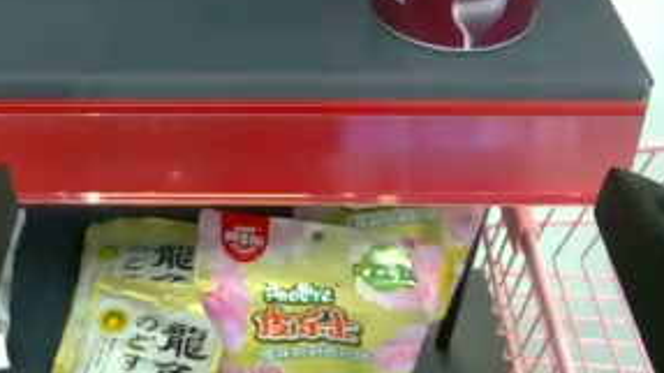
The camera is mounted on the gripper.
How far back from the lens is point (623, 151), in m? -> 0.298 m
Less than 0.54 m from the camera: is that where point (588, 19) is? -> yes
